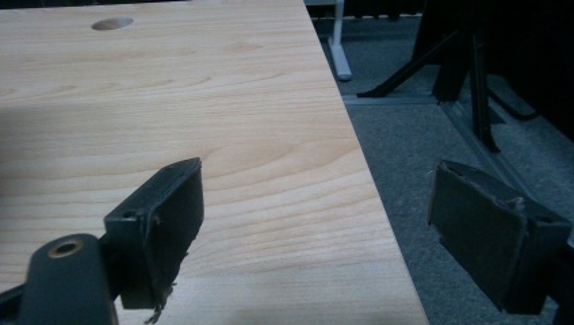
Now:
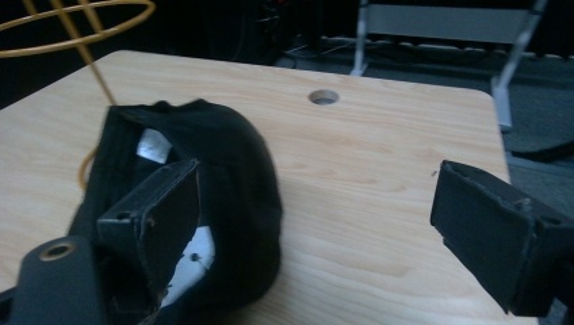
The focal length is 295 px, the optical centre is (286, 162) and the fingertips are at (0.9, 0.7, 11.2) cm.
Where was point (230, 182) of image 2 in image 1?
out of view
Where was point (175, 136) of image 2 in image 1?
out of view
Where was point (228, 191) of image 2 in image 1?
out of view
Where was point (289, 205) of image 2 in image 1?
[41, 131]
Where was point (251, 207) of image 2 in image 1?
out of view
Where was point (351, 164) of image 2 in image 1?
[142, 72]
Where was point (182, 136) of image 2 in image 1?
out of view
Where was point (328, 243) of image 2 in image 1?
[97, 156]
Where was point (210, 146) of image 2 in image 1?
out of view
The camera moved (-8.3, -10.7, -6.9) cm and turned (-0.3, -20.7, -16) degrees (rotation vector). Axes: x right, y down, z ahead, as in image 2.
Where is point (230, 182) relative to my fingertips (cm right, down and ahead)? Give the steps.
Same point in image 1: out of view, so can't triangulate
Depth ~ 16.3 cm
Right of the camera = (x - centre x) * depth / focal length = (230 - 286) * 16.3 / 295 = -3.1 cm
Down from the camera = (y - centre y) * depth / focal length = (182 - 162) * 16.3 / 295 = 1.1 cm
Offset = (right, down, depth) - fingertips = (-3.1, 1.1, 16.3) - (0.9, 0.7, 11.2) = (-4.0, 0.4, 5.1) cm
Between the fingers? no
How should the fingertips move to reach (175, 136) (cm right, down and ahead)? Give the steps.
Same point in image 1: out of view, so can't triangulate
Depth ~ 16.7 cm
Right of the camera = (x - centre x) * depth / focal length = (175 - 286) * 16.7 / 295 = -6.3 cm
Down from the camera = (y - centre y) * depth / focal length = (136 - 162) * 16.7 / 295 = -1.5 cm
Offset = (right, down, depth) - fingertips = (-6.3, -1.5, 16.7) - (0.9, 0.7, 11.2) = (-7.2, -2.2, 5.5) cm
Between the fingers? no
